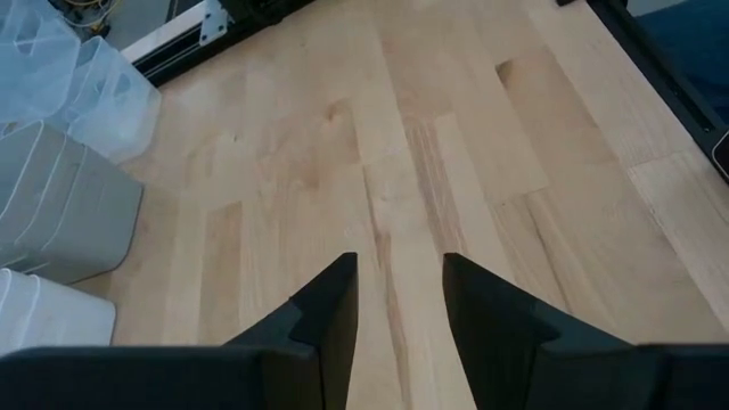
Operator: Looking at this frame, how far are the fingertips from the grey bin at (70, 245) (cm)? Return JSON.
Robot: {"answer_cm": 42.3}
